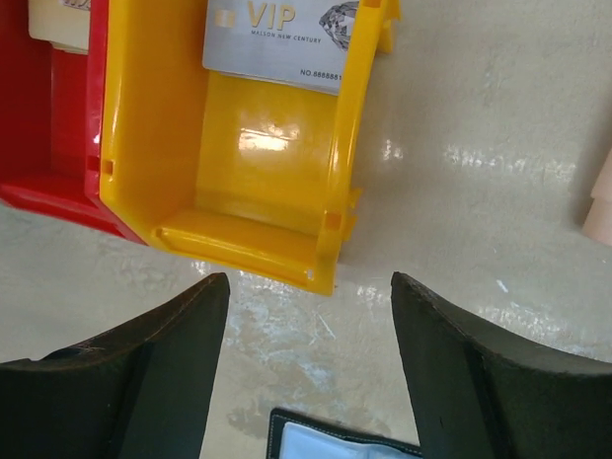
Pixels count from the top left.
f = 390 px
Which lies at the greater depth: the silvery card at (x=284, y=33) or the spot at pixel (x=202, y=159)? spot at pixel (x=202, y=159)
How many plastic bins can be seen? Two
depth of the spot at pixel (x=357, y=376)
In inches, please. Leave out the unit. 10.5
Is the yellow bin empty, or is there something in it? There is something in it
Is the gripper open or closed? Open
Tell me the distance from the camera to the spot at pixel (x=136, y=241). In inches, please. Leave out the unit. 9.3
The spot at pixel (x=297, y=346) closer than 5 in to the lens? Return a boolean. False
